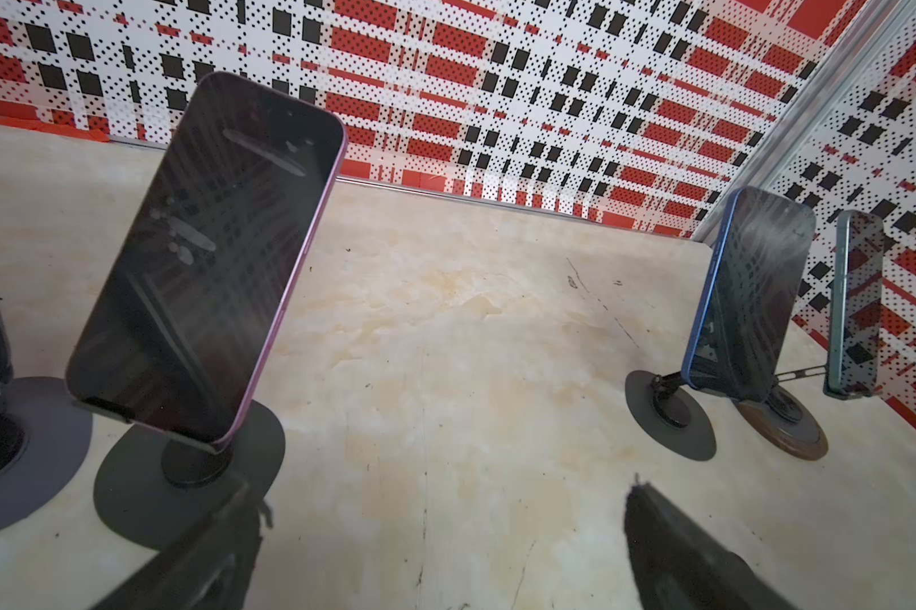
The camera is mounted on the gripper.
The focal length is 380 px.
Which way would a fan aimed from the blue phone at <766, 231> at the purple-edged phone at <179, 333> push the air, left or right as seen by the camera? Left
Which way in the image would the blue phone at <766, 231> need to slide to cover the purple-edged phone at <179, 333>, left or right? Left
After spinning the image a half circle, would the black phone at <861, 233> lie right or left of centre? Left
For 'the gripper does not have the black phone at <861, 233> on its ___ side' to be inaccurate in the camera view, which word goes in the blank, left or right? Right
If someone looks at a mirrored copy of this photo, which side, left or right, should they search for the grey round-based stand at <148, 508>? Right
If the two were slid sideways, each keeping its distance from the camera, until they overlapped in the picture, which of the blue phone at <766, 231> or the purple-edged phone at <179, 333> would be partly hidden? The blue phone
